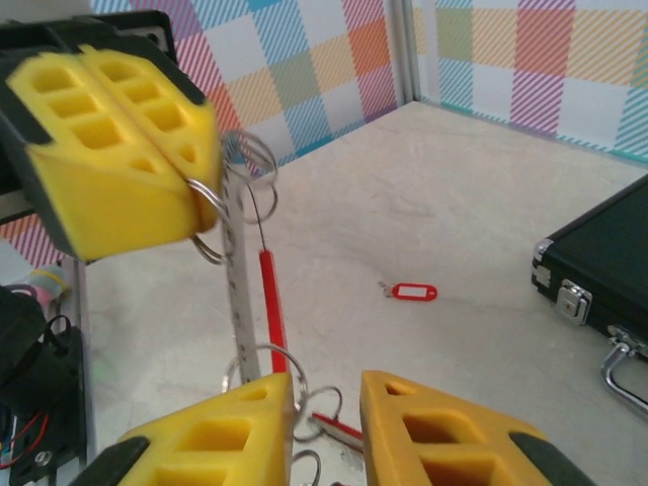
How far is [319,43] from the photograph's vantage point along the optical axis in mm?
743

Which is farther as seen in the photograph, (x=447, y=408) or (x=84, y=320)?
(x=84, y=320)

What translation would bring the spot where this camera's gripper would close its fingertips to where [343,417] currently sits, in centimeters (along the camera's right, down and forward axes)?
(2.0, 12.0, 26.2)

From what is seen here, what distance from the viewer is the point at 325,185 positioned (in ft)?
2.18

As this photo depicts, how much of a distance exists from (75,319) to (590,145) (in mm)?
793

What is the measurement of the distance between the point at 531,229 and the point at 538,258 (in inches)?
4.72

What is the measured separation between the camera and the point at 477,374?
0.35 metres

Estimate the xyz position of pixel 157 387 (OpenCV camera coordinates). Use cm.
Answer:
(-17.7, 15.6, 43.2)

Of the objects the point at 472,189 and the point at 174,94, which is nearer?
the point at 174,94

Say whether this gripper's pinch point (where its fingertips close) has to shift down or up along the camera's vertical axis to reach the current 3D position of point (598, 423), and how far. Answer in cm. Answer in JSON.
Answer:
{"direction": "down", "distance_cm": 10.1}

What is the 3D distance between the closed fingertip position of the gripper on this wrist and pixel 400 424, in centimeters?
2.9

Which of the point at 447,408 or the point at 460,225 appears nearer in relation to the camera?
the point at 447,408

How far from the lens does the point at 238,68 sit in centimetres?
69.3

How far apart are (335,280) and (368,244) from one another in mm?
71

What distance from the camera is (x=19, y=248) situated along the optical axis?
658 millimetres

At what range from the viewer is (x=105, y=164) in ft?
0.31

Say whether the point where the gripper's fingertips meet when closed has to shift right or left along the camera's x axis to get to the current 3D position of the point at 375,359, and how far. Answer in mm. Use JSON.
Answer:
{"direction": "right", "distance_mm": 53}

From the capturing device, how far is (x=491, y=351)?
0.36 meters

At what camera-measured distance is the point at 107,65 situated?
11.5 centimetres

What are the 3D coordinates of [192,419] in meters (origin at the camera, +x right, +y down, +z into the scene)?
(-0.022, 0.031, 0.070)

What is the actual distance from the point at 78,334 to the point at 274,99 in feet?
1.68

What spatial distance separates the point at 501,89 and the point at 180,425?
0.76 metres

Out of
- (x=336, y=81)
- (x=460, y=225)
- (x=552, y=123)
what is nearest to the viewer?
(x=460, y=225)

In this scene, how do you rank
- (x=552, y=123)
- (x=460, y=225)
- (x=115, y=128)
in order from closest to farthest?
(x=115, y=128) < (x=460, y=225) < (x=552, y=123)

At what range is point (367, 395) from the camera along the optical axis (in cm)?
8.0

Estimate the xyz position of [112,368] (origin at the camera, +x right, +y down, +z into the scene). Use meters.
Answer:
(-0.246, 0.147, 0.471)

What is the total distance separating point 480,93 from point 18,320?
76.5 cm
